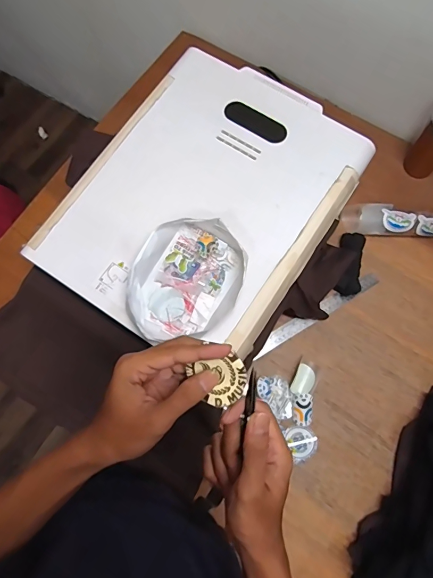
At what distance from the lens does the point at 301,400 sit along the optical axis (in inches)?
27.87

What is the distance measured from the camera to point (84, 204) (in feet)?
2.150

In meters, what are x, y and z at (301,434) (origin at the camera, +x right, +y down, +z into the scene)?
(0.156, 0.268, 0.702)

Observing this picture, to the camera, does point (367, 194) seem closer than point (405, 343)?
No

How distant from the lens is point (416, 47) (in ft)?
2.452

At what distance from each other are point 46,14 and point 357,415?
6.391ft

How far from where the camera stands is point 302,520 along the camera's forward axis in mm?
675

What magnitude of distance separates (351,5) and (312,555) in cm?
107.5

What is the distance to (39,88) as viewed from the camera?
5.855 feet

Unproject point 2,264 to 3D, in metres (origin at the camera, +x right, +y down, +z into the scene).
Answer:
(-0.443, -0.050, 0.788)

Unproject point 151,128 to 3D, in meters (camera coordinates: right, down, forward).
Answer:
(-0.117, -0.290, 0.691)

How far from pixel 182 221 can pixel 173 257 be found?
0.058 metres

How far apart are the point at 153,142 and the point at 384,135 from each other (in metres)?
0.540

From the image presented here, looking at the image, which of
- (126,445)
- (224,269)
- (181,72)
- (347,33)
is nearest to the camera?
(126,445)

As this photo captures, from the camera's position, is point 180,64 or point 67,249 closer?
point 67,249

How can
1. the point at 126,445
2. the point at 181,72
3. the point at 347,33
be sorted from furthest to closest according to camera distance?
1. the point at 347,33
2. the point at 181,72
3. the point at 126,445

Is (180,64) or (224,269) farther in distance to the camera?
(180,64)

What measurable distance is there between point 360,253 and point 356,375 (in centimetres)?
24.5

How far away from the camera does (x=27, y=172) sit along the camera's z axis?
182.5 cm

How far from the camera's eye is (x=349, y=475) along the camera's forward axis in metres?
0.695

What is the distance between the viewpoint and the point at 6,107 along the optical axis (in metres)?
1.926

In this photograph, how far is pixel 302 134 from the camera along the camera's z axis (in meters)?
0.670

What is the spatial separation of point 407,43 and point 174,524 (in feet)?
3.050
